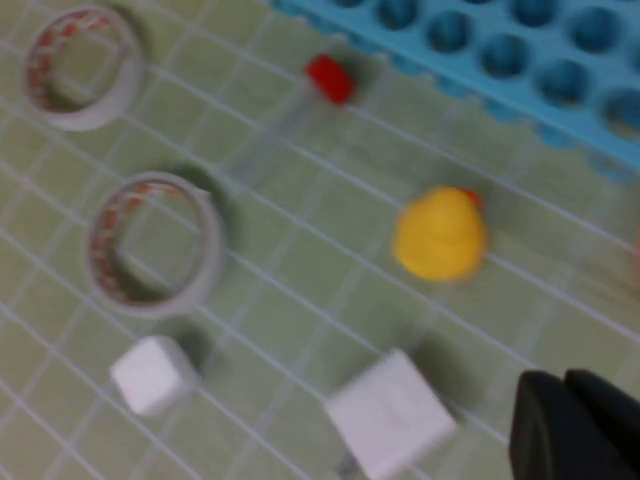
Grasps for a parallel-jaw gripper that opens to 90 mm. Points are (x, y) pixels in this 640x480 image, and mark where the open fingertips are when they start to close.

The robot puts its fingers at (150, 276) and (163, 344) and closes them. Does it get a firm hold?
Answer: No

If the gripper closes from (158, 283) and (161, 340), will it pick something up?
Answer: No

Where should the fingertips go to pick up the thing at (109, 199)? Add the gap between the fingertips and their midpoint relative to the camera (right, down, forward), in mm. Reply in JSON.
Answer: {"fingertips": [[115, 326], [138, 281]], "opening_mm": 31, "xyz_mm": [-117, 36, 383]}

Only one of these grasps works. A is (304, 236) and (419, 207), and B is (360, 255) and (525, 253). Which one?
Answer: B

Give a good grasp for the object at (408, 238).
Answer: [[378, 256], [502, 227]]

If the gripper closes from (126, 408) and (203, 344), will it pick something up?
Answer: Yes

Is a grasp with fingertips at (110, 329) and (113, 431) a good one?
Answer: No

